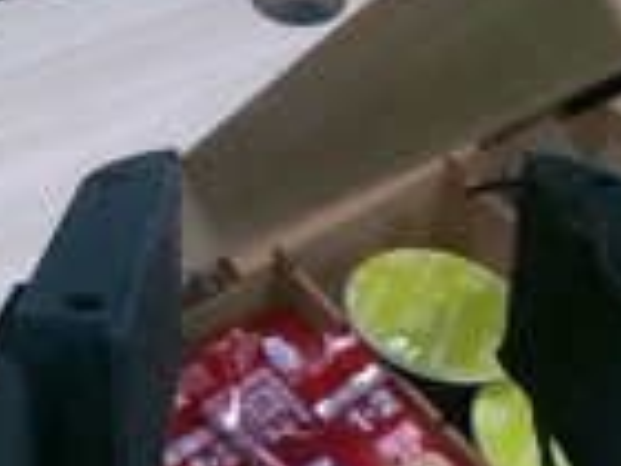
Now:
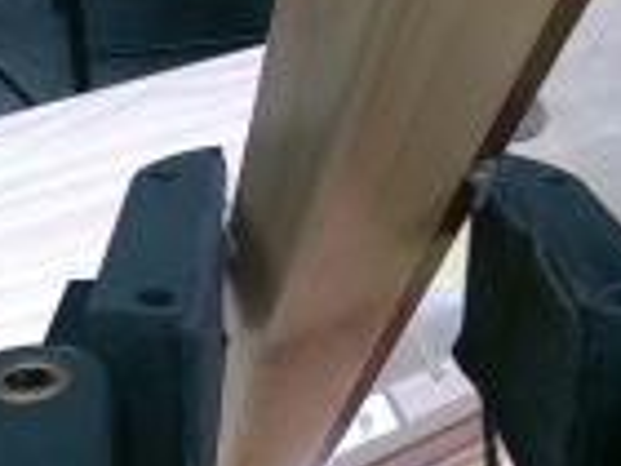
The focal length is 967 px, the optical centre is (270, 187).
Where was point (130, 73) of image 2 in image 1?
hidden
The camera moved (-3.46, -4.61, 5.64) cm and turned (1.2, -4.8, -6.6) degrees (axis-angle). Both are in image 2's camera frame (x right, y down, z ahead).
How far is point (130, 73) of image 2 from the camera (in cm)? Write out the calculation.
In image 1: hidden, so can't triangulate
Depth by eye ~ 147.5 cm
